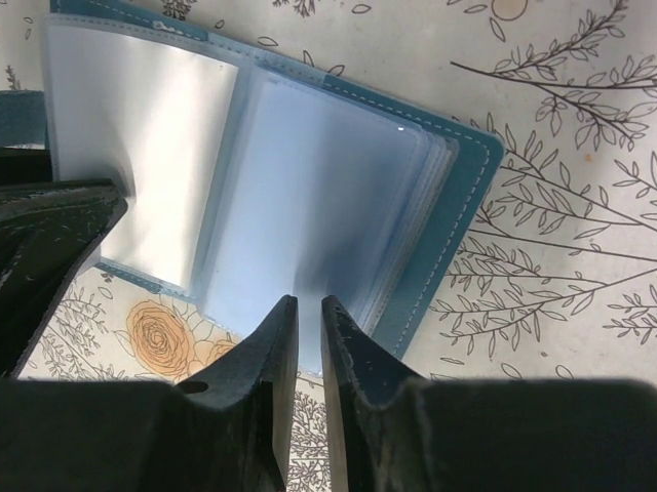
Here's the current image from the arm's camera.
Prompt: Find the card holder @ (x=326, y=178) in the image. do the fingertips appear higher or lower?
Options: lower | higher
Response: lower

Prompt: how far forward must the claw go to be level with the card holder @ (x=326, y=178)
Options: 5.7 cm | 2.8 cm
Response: 2.8 cm

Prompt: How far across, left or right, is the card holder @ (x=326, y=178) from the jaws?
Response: right 0.6 cm

